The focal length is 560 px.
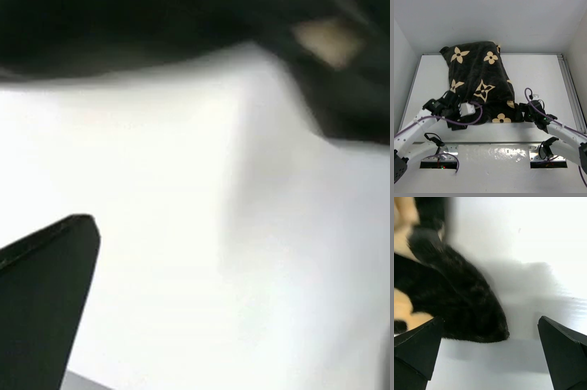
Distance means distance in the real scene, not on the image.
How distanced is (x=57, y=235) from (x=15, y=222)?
0.824ft

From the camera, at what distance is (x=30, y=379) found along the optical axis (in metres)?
0.122

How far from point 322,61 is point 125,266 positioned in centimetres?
19.4

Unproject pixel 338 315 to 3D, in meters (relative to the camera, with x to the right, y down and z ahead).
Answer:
(0.083, 0.070, 0.319)

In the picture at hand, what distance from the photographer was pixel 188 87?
0.258 metres

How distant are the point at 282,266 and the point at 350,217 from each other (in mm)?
57

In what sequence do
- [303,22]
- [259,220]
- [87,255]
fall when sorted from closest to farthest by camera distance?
[87,255] → [303,22] → [259,220]

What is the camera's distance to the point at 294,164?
0.862 feet

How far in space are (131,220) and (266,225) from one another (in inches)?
3.23

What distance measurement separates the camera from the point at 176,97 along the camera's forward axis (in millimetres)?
264

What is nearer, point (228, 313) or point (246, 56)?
point (246, 56)

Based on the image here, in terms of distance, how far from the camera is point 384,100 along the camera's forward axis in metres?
0.224

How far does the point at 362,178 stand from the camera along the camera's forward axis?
253mm

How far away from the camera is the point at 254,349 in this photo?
1.207 feet

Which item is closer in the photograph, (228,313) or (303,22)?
(303,22)

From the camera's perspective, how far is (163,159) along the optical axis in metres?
0.292

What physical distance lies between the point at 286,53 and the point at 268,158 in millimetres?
57

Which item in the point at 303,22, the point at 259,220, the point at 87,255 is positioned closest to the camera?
the point at 87,255

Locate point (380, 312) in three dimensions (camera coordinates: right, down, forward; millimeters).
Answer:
(105, 67, 306)

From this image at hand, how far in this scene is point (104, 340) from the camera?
0.424 m

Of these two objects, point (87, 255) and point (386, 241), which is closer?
point (87, 255)

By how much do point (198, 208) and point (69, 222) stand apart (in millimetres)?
163

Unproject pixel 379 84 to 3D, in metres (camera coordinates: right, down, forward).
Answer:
(0.076, -0.046, 0.220)
